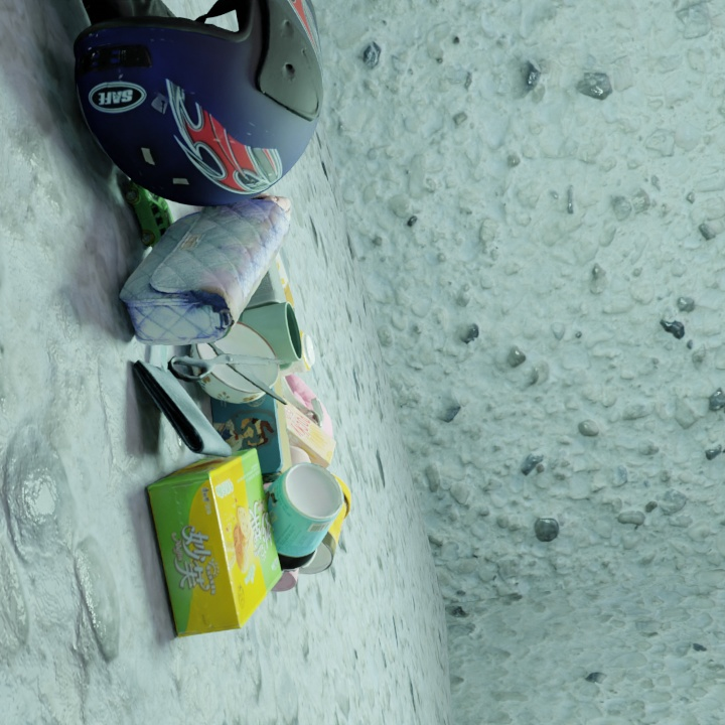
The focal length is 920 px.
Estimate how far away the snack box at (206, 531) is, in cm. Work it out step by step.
Opposite edges: (198, 462), (233, 630)
Real span: about 18.5 cm
Span in the image = sqrt((233 - 198)^2 + (630 - 462)^2) = 172 px
Distance from the camera = focal length * real span / span in the image = 920 * 18.5 / 172 = 99.0 cm
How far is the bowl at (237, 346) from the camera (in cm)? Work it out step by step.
Opposite edges: (196, 355), (273, 355)
Real span: about 9.5 cm
Span in the image = 273 - 196 = 77 px
Distance from the camera = focal length * real span / span in the image = 920 * 9.5 / 77 = 113.5 cm
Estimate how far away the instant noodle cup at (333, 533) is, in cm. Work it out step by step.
Opposite edges: (344, 482), (309, 575)
Real span: about 14.2 cm
Span in the image = sqrt((344 - 309)^2 + (575 - 482)^2) = 99 px
Distance from the camera = focal length * real span / span in the image = 920 * 14.2 / 99 = 132.0 cm
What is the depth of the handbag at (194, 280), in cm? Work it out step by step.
Opposite edges: (266, 198), (148, 344)
Real span: about 19.9 cm
Span in the image = sqrt((266 - 148)^2 + (344 - 198)^2) = 188 px
Distance from the camera = focal length * real span / span in the image = 920 * 19.9 / 188 = 97.4 cm
